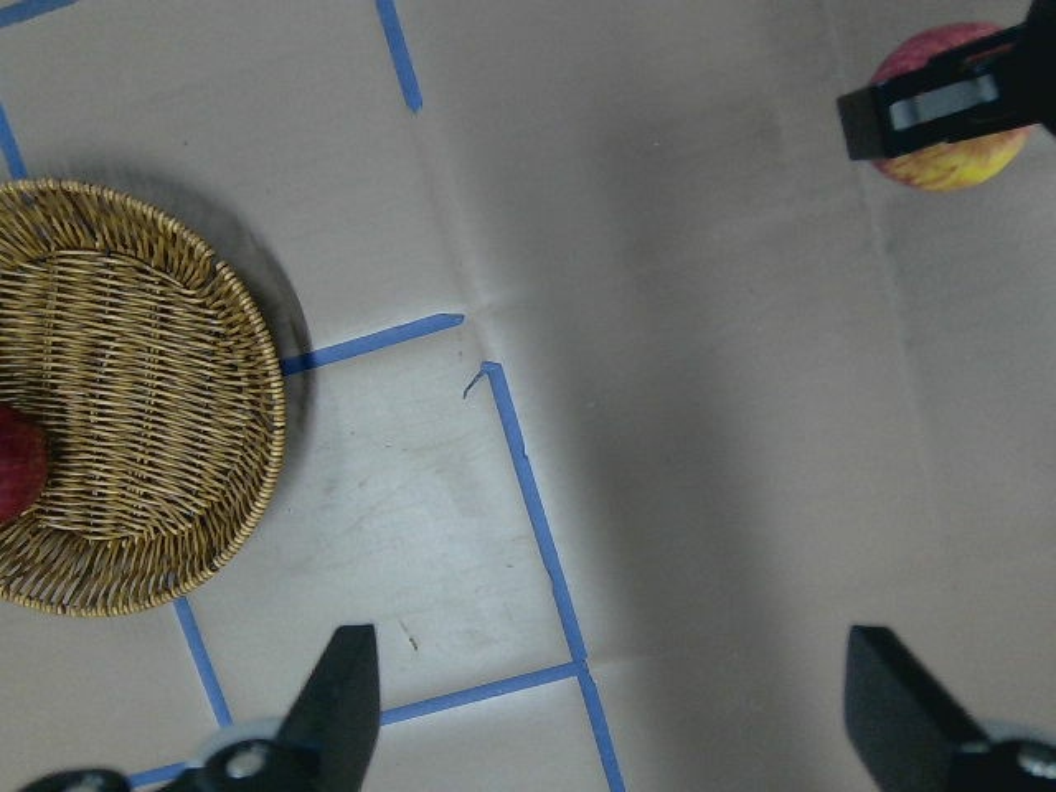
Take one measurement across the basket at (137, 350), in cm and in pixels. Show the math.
Actual size: about 22.7 cm
Opposite edges: (142, 203), (142, 609)
Size in pixels = 609 - 203 = 406 px
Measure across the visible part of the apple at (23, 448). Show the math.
Actual size: about 5.4 cm
Opposite edges: (23, 414), (23, 510)
Size in pixels = 510 - 414 = 96 px
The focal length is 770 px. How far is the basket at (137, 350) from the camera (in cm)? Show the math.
Distance from the camera = focal length * actual size / size in pixels = 770 * 22.7 / 406 = 43.1 cm
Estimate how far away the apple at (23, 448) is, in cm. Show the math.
Distance from the camera = focal length * actual size / size in pixels = 770 * 5.4 / 96 = 43.3 cm
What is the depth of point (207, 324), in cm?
44.5
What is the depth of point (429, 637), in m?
0.483
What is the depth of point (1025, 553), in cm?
48.8
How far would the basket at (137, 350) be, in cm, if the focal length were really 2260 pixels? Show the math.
Distance from the camera = focal length * actual size / size in pixels = 2260 * 22.7 / 406 = 126.4 cm
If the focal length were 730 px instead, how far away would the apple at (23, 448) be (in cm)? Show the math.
Distance from the camera = focal length * actual size / size in pixels = 730 * 5.4 / 96 = 41.1 cm
